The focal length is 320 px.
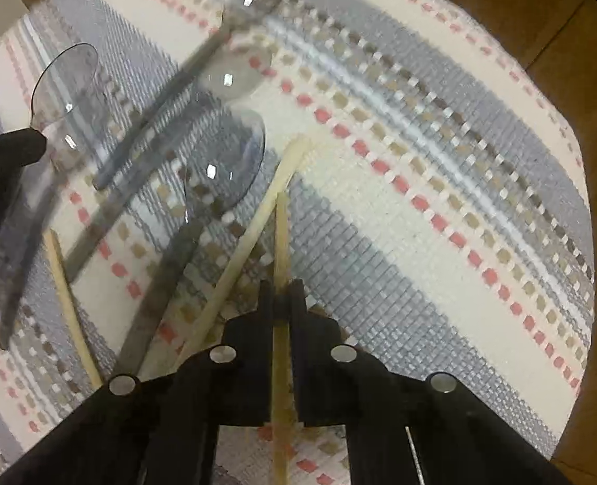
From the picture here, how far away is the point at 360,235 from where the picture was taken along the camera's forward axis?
13.8cm

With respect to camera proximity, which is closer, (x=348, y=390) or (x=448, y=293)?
(x=348, y=390)

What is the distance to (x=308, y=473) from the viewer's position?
0.394 ft

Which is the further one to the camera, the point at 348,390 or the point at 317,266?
the point at 317,266

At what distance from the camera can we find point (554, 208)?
0.459 ft

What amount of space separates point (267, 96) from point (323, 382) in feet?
0.440

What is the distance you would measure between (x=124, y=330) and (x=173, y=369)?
30mm

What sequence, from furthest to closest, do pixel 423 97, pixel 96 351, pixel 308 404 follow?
1. pixel 423 97
2. pixel 96 351
3. pixel 308 404

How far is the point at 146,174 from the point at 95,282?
2.36 inches

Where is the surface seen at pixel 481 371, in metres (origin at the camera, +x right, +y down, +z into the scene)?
(0.088, 0.064, 0.128)

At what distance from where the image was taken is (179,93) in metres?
0.151

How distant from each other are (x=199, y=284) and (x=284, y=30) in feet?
0.487

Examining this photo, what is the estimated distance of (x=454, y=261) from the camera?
0.448 feet

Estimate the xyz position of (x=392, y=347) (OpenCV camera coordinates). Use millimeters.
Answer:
(41, 46, 131)

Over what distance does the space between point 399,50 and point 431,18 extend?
0.048 meters

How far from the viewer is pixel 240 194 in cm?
14.1

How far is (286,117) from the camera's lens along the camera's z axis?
0.485 feet

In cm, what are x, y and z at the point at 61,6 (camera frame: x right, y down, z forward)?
(-21.5, -21.1, 17.0)

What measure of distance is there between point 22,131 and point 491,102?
26.5 cm

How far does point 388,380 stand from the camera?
69 mm

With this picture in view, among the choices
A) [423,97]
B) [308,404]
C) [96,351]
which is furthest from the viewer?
[423,97]

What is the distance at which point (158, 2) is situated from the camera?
0.166 m

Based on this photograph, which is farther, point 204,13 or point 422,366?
point 204,13
